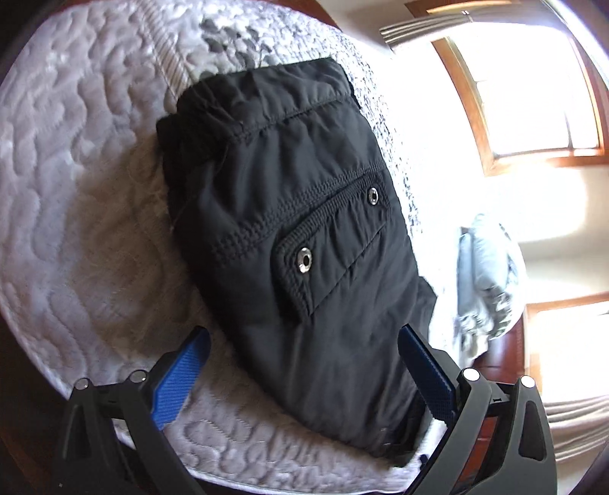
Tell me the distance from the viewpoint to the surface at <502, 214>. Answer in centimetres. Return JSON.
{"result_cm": 163.2}
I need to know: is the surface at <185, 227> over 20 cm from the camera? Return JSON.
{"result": false}
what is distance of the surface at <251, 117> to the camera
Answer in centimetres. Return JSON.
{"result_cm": 10.0}
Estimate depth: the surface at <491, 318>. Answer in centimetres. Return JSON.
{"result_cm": 105.1}
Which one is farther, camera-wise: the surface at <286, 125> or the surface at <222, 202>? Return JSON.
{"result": "surface at <286, 125>"}
